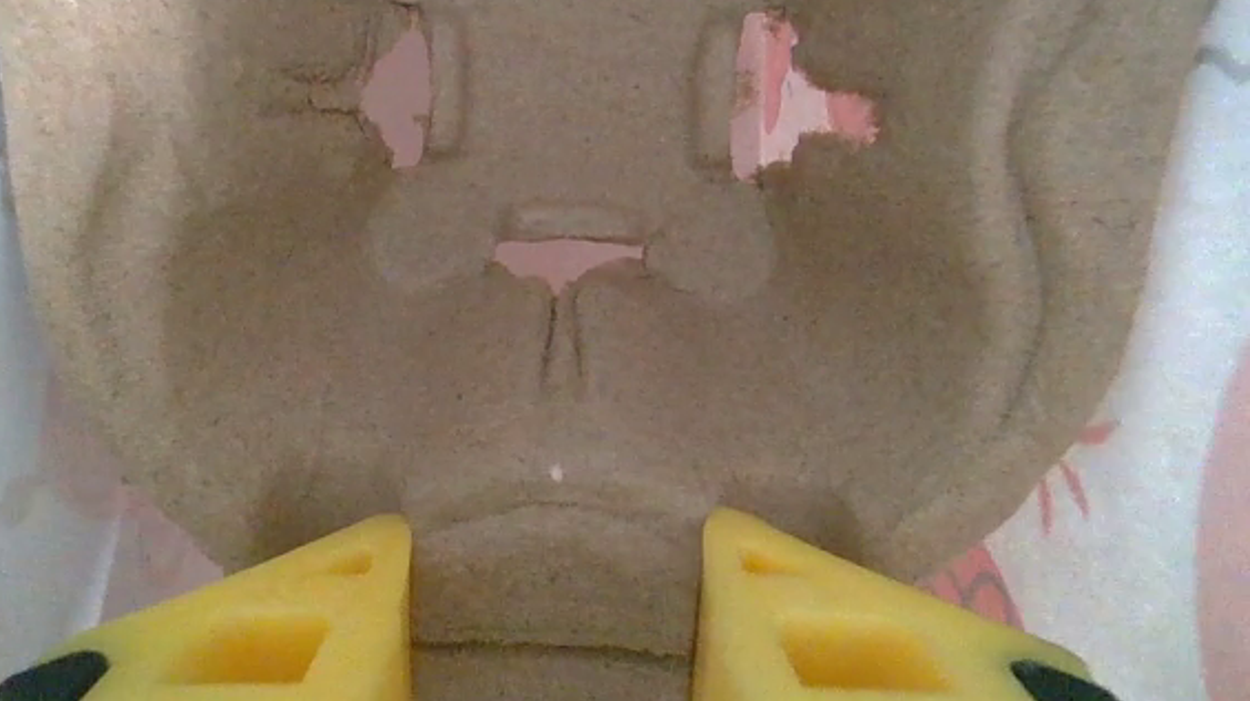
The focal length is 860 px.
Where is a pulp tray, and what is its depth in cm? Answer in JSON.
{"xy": [587, 51], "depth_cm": 11.4}
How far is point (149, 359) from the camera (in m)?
0.088
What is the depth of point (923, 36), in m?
0.088
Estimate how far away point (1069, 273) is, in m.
0.081
